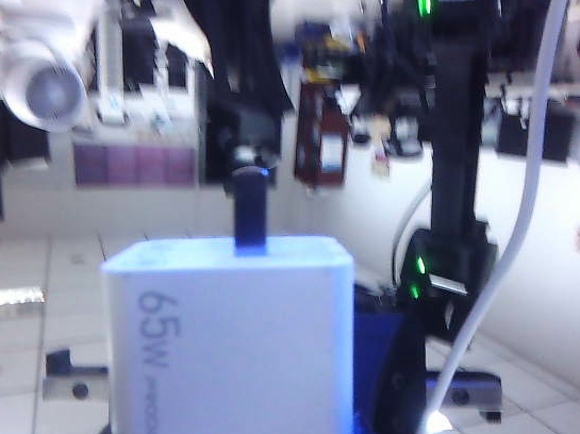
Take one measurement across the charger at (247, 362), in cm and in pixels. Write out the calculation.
Actual size: about 3.9 cm
Opposite edges: (110, 362), (352, 362)
Apparent size = 352 - 110 = 242 px
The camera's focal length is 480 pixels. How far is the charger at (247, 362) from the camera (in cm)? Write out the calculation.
Depth = focal length * actual size / apparent size = 480 * 3.9 / 242 = 7.7 cm
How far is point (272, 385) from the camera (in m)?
0.08
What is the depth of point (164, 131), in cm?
571.7
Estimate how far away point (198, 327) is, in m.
0.08
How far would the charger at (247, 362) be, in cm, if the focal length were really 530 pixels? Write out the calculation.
Depth = focal length * actual size / apparent size = 530 * 3.9 / 242 = 8.5 cm
